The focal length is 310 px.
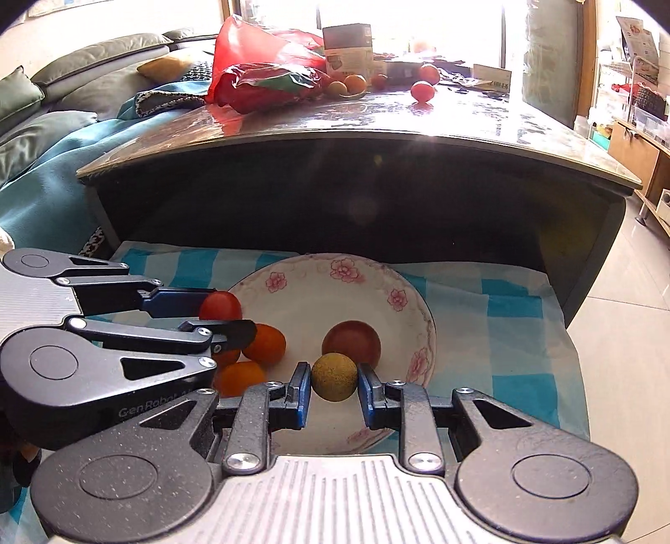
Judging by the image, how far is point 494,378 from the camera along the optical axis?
202mm

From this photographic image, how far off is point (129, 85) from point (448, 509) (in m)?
1.374

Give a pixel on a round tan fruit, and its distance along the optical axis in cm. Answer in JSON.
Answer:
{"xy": [333, 376], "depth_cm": 12.7}

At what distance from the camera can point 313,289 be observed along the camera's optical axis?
0.269 metres

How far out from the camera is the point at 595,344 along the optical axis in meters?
0.503

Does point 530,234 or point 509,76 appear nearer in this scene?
point 530,234

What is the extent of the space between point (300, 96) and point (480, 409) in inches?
12.26

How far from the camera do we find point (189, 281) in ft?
1.027

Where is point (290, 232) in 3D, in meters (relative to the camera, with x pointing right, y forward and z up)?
(-0.044, 0.296, 0.062)

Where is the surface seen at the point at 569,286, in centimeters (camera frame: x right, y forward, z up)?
(24.3, 25.7, 0.9)

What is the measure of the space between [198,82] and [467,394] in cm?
108.2

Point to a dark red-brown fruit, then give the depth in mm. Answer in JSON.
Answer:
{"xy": [351, 340], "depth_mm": 195}

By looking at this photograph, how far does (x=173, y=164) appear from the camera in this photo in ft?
0.837

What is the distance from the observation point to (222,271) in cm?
30.9

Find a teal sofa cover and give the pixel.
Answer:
(50, 184)

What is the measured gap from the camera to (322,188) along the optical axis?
25.2cm

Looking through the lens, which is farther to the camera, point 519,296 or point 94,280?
point 519,296

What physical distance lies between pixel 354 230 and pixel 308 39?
62.5cm

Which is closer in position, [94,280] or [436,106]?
[94,280]

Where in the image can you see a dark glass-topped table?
[377,138]

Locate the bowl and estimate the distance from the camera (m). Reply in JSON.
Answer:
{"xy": [310, 293], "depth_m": 0.268}

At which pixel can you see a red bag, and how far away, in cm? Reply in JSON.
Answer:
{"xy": [268, 79], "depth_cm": 25.5}

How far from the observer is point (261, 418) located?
0.244ft
